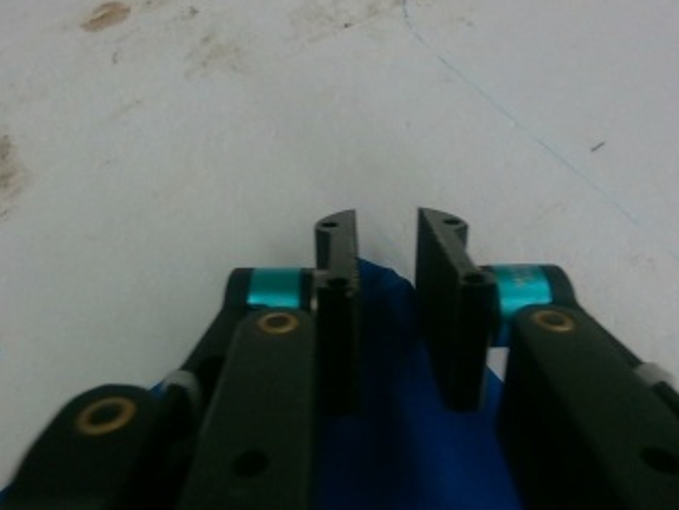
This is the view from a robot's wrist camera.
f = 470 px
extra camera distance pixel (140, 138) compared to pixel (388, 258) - 24 millimeters
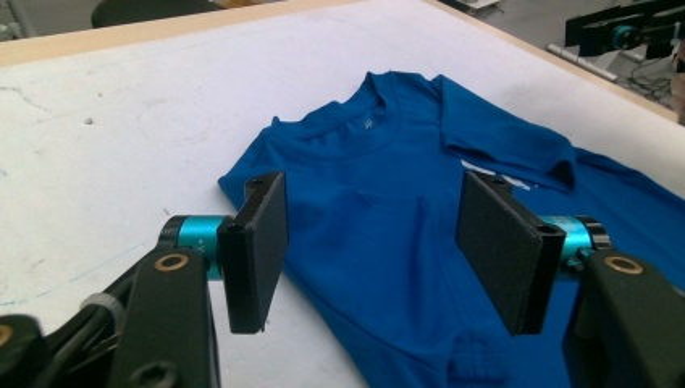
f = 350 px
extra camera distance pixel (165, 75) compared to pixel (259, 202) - 208 millimeters
